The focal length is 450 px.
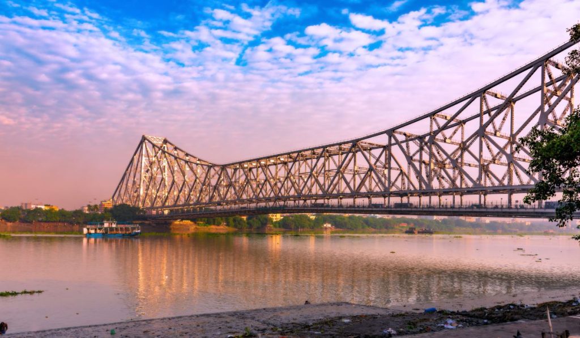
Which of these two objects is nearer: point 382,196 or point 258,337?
point 258,337

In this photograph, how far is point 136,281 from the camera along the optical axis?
1502 inches

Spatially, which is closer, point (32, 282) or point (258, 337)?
point (258, 337)

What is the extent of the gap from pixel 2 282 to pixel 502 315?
118 ft

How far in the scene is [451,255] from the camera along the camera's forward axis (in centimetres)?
7556

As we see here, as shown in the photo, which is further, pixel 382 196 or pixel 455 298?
pixel 382 196

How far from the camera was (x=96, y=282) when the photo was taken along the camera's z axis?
37.1 metres

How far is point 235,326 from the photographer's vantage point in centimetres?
1967

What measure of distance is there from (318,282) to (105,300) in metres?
17.0

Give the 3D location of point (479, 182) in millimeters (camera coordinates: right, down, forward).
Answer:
(23524, 1618, 56344)

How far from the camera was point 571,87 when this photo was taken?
47.9 meters

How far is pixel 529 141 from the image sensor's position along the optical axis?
2217 cm

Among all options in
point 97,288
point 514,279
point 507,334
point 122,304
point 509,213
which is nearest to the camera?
point 507,334

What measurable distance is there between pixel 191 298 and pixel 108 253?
41.3 meters

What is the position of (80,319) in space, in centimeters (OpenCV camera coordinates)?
(-1121, 802, 2423)

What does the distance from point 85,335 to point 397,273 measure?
33.8 metres

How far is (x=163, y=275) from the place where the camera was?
41344 mm

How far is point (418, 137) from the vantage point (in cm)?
6931

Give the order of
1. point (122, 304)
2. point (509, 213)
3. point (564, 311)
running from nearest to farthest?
point (564, 311), point (122, 304), point (509, 213)

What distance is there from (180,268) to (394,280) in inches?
836

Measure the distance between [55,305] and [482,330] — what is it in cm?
2441

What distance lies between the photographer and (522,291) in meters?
34.6

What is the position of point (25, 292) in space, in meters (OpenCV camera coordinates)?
(-18.17, 8.47, 31.14)
